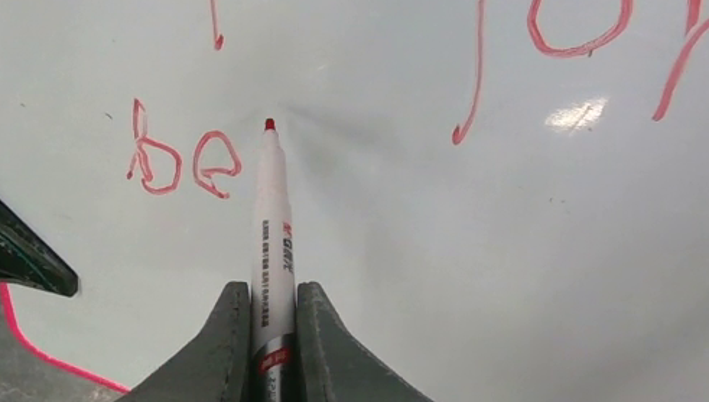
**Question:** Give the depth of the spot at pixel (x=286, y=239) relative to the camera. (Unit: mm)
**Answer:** 146 mm

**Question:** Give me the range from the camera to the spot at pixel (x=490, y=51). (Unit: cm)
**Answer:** 16.7 cm

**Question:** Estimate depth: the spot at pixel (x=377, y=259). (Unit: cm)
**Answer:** 21.8 cm

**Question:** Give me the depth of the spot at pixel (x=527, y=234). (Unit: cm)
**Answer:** 19.7 cm

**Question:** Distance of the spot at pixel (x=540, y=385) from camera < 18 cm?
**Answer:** no

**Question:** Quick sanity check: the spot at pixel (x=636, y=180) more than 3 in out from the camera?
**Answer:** yes

